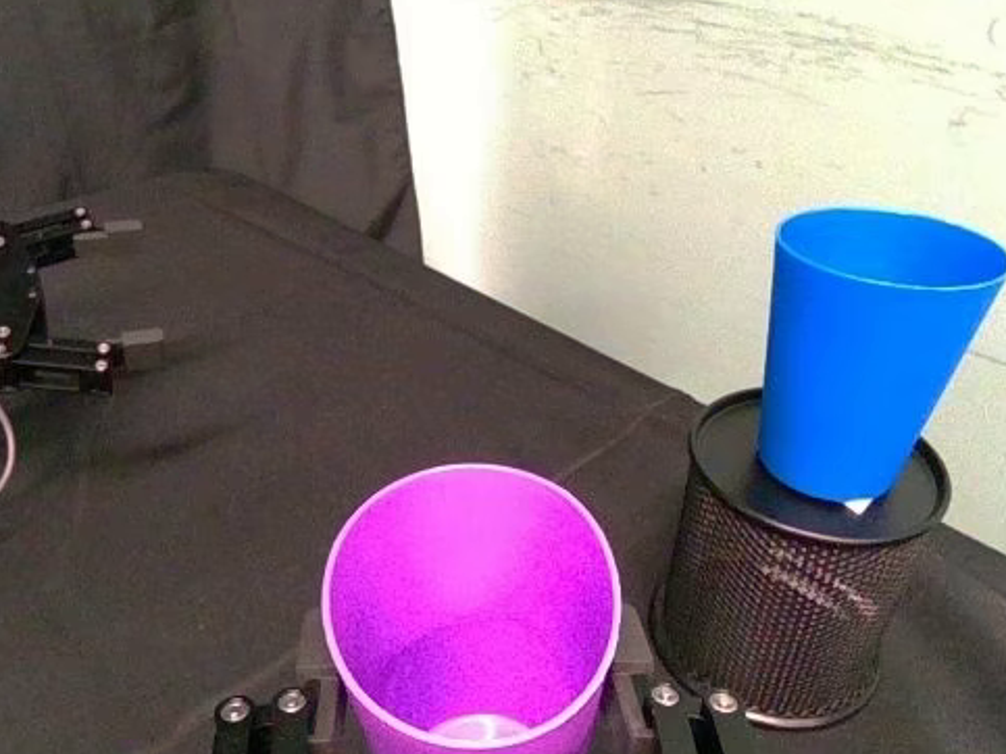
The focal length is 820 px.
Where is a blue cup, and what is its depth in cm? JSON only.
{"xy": [882, 294], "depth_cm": 22.1}
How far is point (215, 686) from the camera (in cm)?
32.9
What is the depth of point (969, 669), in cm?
31.9
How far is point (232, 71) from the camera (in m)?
0.846
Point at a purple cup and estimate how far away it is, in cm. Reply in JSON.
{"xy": [469, 602], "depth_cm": 17.7}
